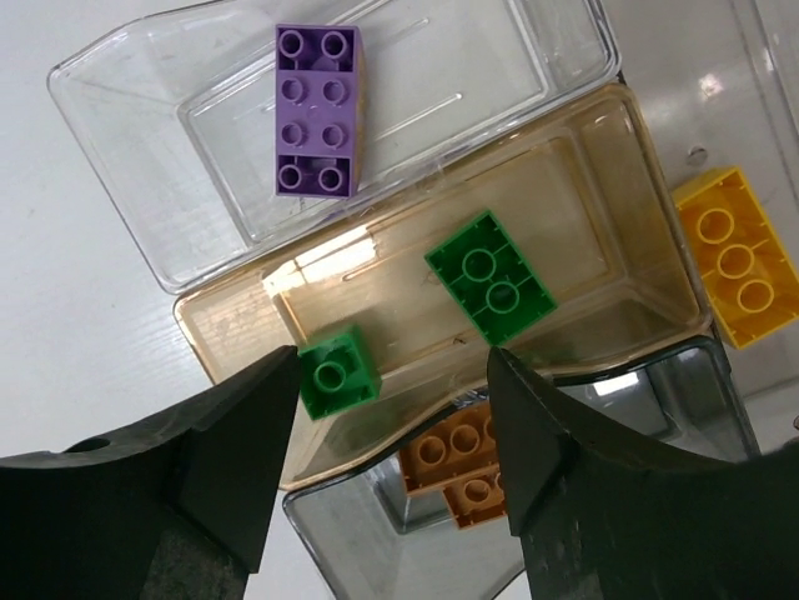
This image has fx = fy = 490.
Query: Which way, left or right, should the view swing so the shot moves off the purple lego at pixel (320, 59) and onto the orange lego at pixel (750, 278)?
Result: right
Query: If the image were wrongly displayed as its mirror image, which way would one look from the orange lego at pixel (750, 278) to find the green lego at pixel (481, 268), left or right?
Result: right
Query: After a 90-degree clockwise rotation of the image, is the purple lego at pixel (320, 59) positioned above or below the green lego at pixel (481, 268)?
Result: above
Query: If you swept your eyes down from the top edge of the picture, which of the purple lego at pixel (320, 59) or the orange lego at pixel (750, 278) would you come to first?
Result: the purple lego
